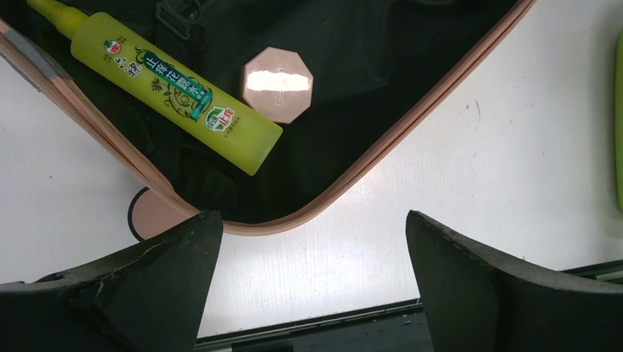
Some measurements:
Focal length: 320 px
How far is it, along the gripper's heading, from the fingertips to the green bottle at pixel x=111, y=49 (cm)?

14.8 centimetres.

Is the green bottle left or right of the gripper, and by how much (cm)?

Roughly 15.6 centimetres left for the green bottle.

